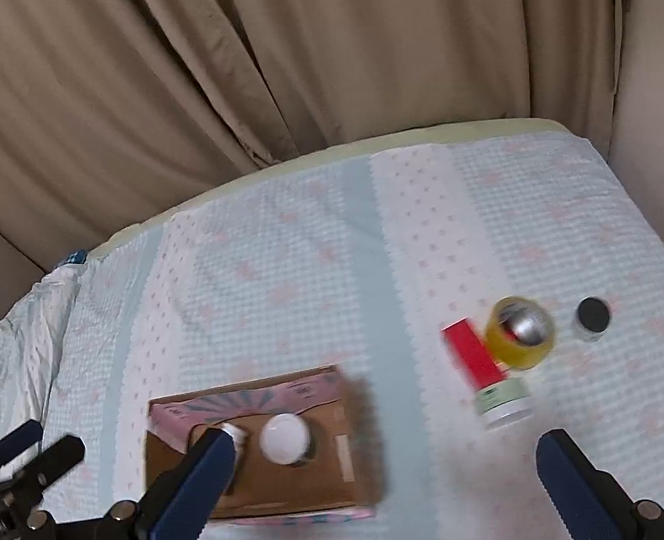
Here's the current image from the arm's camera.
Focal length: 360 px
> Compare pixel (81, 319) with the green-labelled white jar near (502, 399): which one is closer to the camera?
the green-labelled white jar near (502, 399)
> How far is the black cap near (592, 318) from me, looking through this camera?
about 0.391 m
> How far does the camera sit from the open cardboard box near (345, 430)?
about 0.360 m
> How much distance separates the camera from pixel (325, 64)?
about 0.749 m
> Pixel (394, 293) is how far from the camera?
about 0.551 m
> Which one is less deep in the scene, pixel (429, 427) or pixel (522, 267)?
pixel (429, 427)
